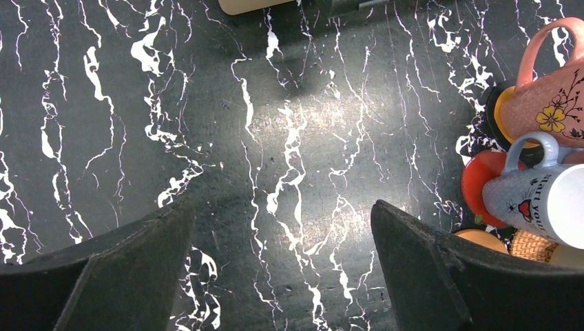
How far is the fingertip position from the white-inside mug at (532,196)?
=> ~23.1 cm
